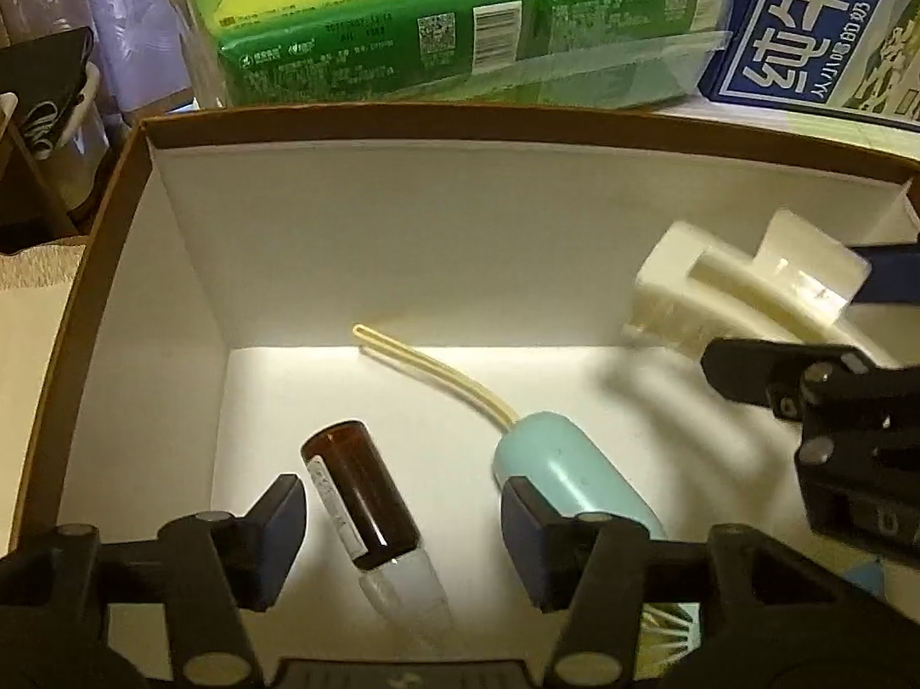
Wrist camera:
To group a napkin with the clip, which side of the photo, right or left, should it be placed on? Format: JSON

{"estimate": "right"}

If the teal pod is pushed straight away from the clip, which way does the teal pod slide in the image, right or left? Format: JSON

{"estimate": "left"}

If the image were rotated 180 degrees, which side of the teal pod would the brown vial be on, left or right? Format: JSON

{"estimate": "right"}

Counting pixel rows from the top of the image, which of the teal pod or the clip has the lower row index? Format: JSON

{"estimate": "the clip"}

